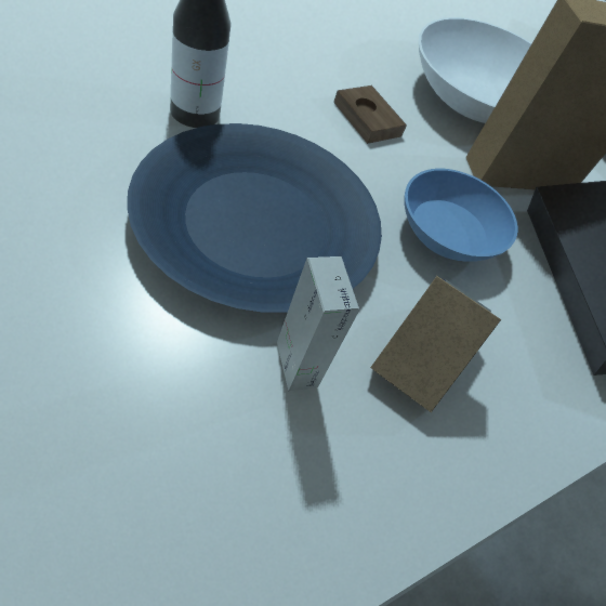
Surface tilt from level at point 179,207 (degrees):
22
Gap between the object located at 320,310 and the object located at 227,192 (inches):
0.4
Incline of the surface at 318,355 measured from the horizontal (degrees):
90
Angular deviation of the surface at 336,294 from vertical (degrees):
90
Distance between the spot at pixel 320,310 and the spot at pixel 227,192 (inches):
7.7
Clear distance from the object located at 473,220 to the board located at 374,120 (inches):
2.9
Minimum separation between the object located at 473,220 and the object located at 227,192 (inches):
0.9
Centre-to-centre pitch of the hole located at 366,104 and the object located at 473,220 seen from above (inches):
6.3
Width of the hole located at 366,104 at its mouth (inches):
0.9
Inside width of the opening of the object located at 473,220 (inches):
3.7
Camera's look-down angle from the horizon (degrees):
53
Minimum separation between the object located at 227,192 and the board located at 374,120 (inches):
2.6
